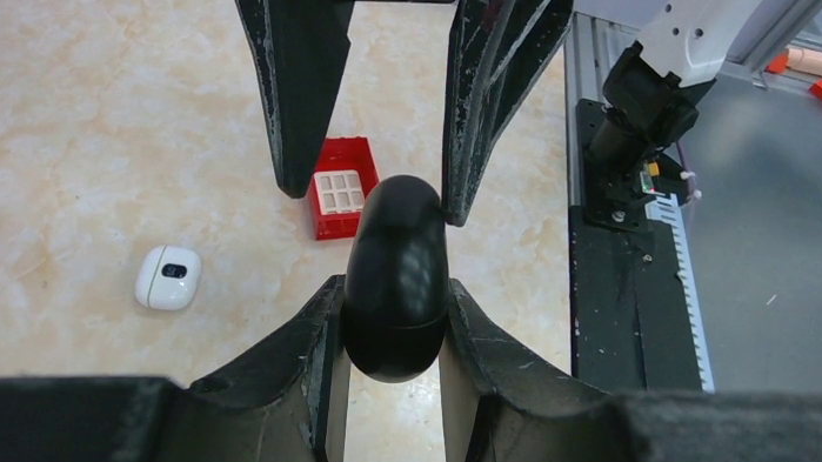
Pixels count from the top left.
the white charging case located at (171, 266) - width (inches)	1.8
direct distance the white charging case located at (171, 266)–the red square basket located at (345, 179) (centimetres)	18.7
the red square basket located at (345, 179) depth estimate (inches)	20.2
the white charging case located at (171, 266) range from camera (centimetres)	40.2
